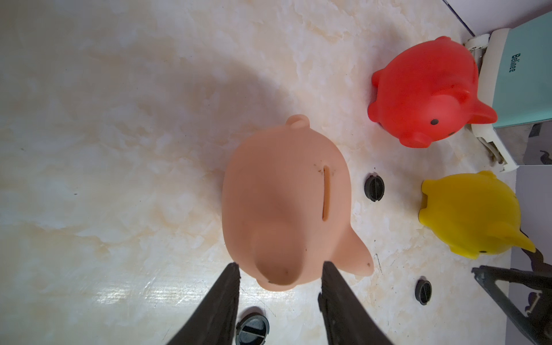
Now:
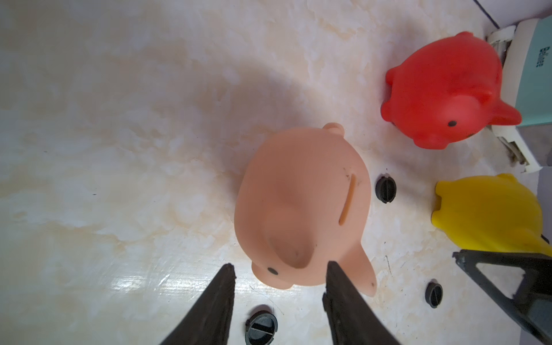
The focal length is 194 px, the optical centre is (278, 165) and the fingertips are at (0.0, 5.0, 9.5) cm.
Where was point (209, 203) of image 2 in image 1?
[197, 202]
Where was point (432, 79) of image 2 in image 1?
[415, 79]
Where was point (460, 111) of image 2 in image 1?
[441, 110]
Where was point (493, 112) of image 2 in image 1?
[471, 111]
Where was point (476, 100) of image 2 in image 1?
[456, 99]
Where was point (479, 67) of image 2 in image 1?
[457, 68]
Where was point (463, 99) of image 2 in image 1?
[444, 99]
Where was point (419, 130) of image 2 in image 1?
[404, 130]
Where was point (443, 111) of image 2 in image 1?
[425, 110]
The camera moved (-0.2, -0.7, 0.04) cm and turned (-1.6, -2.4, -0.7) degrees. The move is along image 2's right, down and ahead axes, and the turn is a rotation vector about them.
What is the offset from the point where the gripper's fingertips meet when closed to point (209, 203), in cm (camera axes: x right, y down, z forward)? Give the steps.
Same point in image 1: (197, 202)
Lens distortion: small
Without the rotation = (197, 202) rotated by (1.6, 2.4, 0.7) degrees = (206, 195)
Shift in y = 195 - 203 = -8 px, too small to triangulate
Estimated depth: about 18.5 cm
Right of the camera: about -6.6 cm
Down from the camera: about 3.4 cm
Offset = (right, down, depth) - fingertips = (-6.6, 3.4, 18.5) - (0.0, 5.0, 9.5) = (-6.6, -1.6, 9.0) cm
If I closed now, would that point be between the fingertips? no
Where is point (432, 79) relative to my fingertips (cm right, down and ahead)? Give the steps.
Same point in image 1: (415, 79)
Lens distortion: small
Without the rotation = (415, 79) rotated by (1.6, 2.4, 0.7) degrees = (431, 71)
Shift in y = 71 - 79 = -8 px, too small to triangulate
Estimated depth: about 20.8 cm
Right of the camera: about 16.6 cm
Down from the camera: about -8.7 cm
Offset = (right, down, depth) - fingertips = (16.6, -8.7, 20.8) - (0.0, 5.0, 9.5) = (16.6, -13.7, 11.3) cm
If I closed now, would that point be between the fingertips? no
